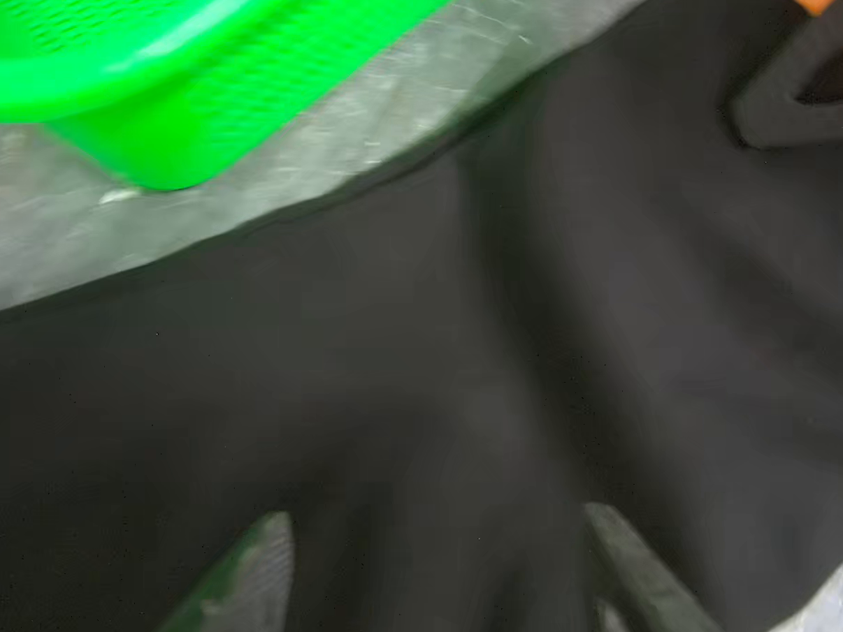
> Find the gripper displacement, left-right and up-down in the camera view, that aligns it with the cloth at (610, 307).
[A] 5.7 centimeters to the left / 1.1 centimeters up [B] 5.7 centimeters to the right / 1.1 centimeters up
[B]
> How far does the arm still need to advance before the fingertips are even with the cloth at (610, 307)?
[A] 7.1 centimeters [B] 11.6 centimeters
[A]
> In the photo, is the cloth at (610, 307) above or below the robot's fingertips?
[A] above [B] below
[A]
